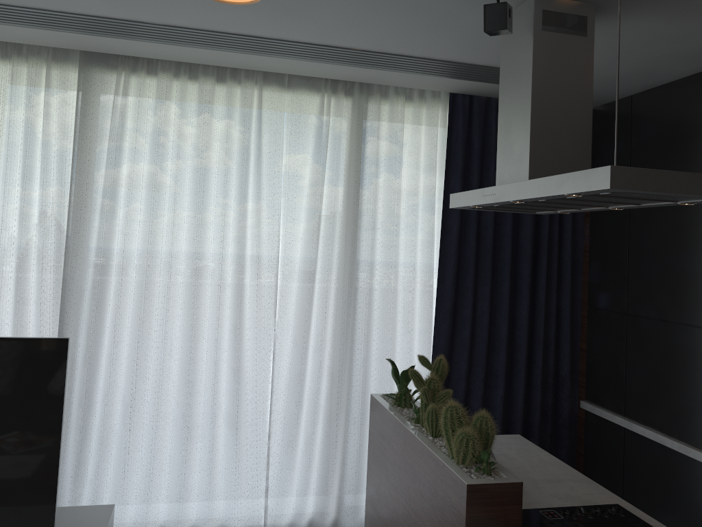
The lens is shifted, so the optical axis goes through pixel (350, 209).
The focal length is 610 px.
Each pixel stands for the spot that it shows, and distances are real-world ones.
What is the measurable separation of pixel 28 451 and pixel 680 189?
203 centimetres

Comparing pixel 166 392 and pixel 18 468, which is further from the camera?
pixel 166 392

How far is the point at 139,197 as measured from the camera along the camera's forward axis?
326cm

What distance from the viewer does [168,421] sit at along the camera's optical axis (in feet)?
10.6

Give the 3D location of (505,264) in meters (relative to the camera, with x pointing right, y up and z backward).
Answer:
(0.92, -0.33, -3.61)

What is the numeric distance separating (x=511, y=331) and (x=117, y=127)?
254 cm

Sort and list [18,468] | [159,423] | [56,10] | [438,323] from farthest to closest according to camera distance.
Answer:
[438,323]
[159,423]
[56,10]
[18,468]

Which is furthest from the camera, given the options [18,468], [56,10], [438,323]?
[438,323]

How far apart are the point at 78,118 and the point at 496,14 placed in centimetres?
221

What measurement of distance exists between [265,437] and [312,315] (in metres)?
0.70

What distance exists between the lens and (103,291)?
10.3 ft

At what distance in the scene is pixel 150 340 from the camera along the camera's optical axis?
127 inches

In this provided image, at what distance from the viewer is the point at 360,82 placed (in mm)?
3444

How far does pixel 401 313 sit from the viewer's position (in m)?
3.57

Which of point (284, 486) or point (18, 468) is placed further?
point (284, 486)

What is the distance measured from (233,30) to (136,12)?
1.35 feet

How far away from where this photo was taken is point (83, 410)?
3.07 metres

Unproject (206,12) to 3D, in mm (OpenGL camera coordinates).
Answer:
(-599, 812, -2503)

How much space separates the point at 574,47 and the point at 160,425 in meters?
2.69

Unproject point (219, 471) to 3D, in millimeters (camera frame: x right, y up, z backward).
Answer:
(-712, -1415, -3269)

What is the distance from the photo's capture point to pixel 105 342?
10.4 ft

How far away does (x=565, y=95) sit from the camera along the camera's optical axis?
2177 millimetres

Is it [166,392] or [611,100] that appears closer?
[166,392]
